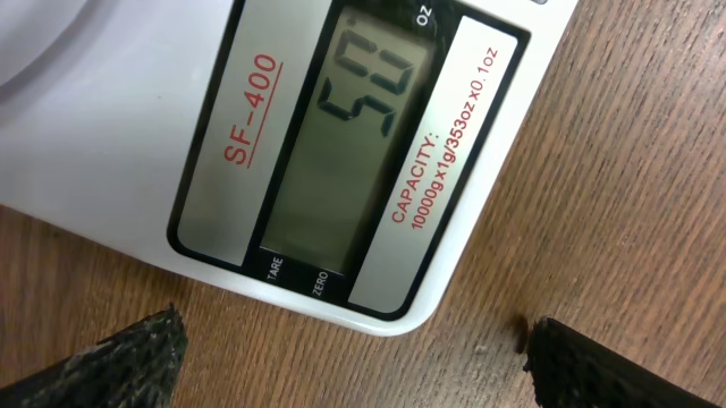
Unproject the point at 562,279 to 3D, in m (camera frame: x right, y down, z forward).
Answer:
(0.052, 0.020, 0.096)

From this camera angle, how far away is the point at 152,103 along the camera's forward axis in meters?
0.07

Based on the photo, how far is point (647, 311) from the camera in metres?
0.10

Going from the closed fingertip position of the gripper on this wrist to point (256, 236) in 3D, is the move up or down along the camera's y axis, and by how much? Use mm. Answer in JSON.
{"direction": "up", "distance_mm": 27}

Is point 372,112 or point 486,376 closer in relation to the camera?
point 372,112

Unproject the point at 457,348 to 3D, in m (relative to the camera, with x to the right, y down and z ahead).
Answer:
(0.026, 0.040, 0.102)

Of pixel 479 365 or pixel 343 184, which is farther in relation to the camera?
pixel 479 365

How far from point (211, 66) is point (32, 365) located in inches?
4.46

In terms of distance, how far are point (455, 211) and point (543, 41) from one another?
38 millimetres

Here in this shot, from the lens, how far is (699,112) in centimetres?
8.7

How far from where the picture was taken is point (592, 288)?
0.10 m

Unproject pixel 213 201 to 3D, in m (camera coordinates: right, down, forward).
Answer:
(-0.031, -0.001, 0.076)

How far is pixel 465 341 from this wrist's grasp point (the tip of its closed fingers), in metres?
0.03

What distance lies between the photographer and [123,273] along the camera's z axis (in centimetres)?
10.5

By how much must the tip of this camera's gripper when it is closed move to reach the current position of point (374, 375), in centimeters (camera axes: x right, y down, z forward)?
(0.4, 1.5, 1.0)

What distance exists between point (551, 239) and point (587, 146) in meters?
0.03

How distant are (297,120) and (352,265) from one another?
3.3 centimetres

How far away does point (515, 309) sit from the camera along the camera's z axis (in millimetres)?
99

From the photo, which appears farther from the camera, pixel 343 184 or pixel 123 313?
pixel 123 313

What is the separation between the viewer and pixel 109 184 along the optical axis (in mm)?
75

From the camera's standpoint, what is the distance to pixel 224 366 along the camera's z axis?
108mm

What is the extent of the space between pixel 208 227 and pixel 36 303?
7.6cm

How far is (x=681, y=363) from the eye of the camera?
3.86 inches

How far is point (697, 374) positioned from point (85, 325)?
173 millimetres

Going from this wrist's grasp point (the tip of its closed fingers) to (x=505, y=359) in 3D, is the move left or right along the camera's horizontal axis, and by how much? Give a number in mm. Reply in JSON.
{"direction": "right", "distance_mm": 40}
